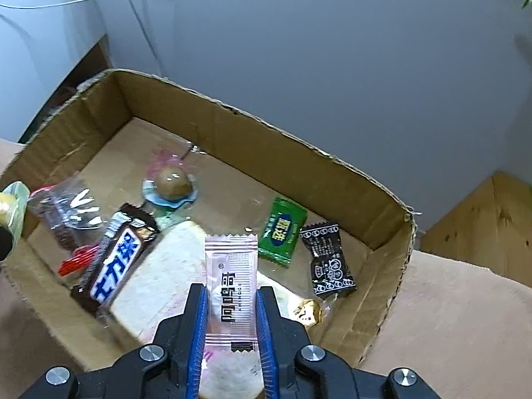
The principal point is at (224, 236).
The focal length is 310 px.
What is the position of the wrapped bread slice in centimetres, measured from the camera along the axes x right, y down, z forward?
(-3.9, 3.8, 17.5)
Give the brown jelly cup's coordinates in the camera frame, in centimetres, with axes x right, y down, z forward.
(-4.0, -2.4, 21.8)
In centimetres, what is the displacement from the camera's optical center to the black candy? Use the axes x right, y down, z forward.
(6.5, 3.4, 19.1)
